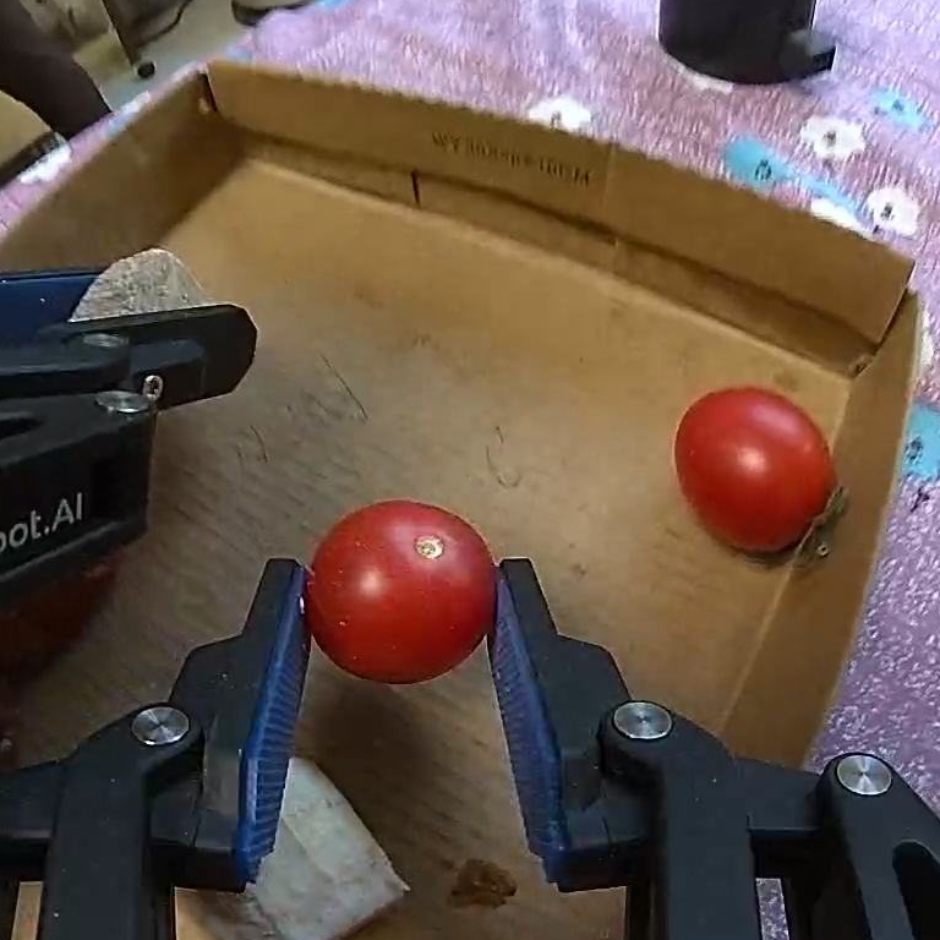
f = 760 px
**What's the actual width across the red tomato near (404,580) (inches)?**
1.1 inches

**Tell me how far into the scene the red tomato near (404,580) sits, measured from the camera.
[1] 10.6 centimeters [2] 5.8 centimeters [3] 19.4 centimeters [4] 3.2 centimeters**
[1]

